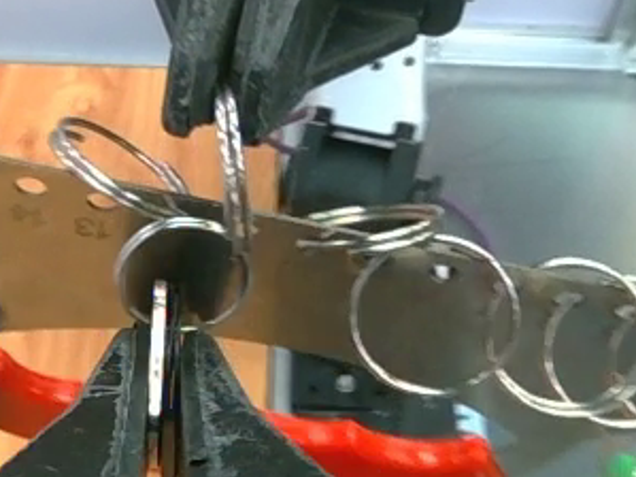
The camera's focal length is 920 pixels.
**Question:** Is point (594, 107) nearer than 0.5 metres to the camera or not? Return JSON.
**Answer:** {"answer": false}

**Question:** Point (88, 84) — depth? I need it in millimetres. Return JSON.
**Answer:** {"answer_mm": 779}

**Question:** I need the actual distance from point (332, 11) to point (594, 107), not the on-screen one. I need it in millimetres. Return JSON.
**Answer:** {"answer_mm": 671}

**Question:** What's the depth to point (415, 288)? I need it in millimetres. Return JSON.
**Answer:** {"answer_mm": 163}

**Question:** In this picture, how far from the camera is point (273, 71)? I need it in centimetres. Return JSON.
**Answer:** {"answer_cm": 11.8}

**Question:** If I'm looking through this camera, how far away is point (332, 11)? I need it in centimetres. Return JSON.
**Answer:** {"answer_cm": 17.5}

